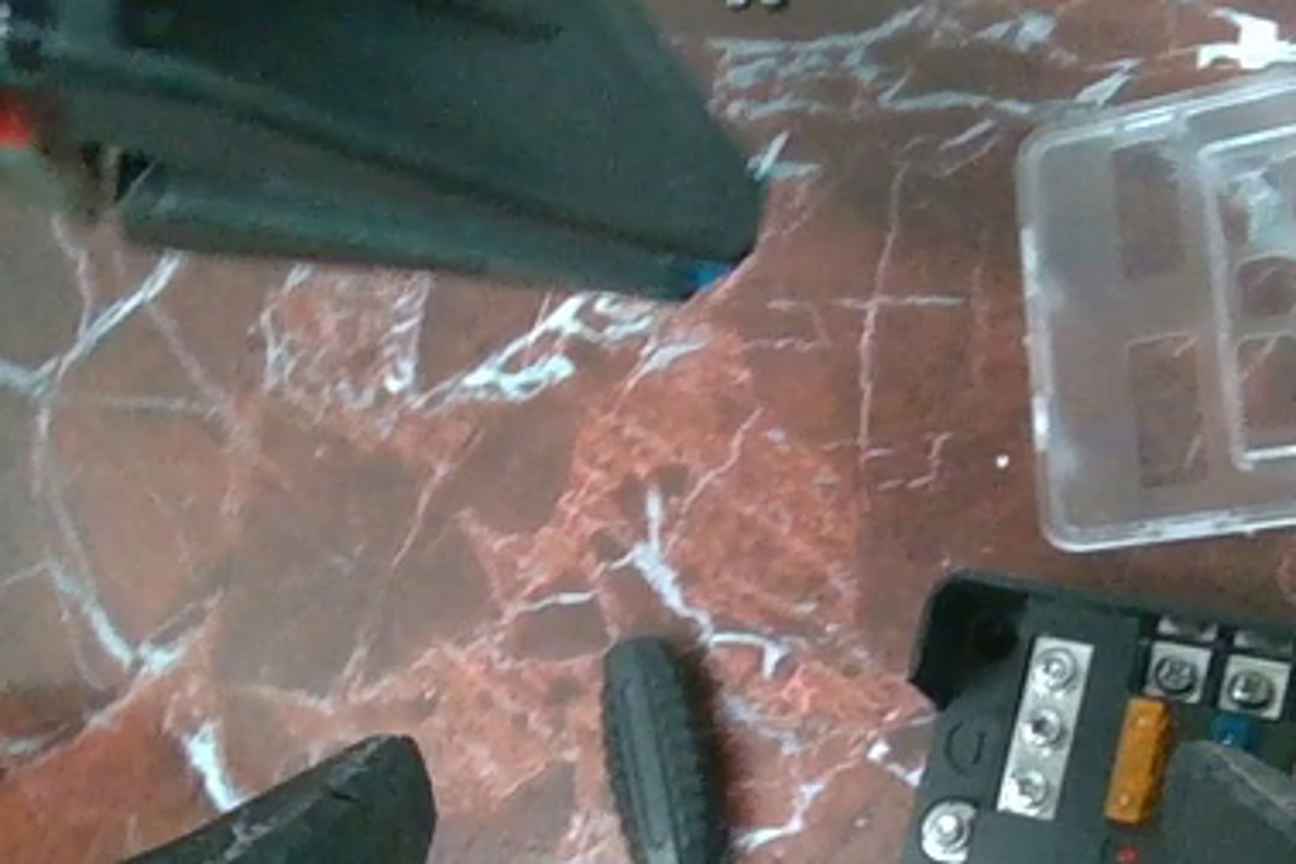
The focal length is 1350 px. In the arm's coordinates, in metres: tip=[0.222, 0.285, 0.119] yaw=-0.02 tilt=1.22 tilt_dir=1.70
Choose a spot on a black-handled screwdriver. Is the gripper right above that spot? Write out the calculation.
Black-handled screwdriver: pixel (670, 821)
Where the gripper would land: (956, 856)
Offset right in the picture: about -0.057 m
Offset up in the picture: about 0.011 m
Picture right, in the arm's axes = (cos(yaw), sin(yaw)) = (cos(-0.02), sin(-0.02)) = (1.000, -0.020)
Picture up, in the arm's axes = (-sin(yaw), cos(yaw)) = (0.020, 1.000)
Move = offset right * picture right + offset up * picture up = -0.057 * (1.000, -0.020) + 0.011 * (0.020, 1.000) = (-0.057, 0.012) m
New position = tip + move = (0.222, 0.285) + (-0.057, 0.012) = (0.165, 0.297) m
Length of the move = sqrt((-0.057)^2 + 0.012^2) = 0.058 m
Lined up (within 0.02 m)? 0.058 >= 0.02, so no
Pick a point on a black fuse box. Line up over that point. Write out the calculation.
Black fuse box: pixel (1112, 838)
Where the gripper would land: (956, 856)
Offset right in the picture: about 0.026 m
Offset up in the picture: about 0.002 m
Picture right, in the arm's axes = (cos(yaw), sin(yaw)) = (cos(-0.02), sin(-0.02)) = (1.000, -0.020)
Picture up, in the arm's axes = (-sin(yaw), cos(yaw)) = (0.020, 1.000)
Move = offset right * picture right + offset up * picture up = 0.026 * (1.000, -0.020) + 0.002 * (0.020, 1.000) = (0.026, 0.001) m
New position = tip + move = (0.222, 0.285) + (0.026, 0.001) = (0.248, 0.286) m
Length of the move = sqrt(0.026^2 + 0.001^2) = 0.026 m
Lined up before moving (within 0.02 m)? 0.026 >= 0.02, so no
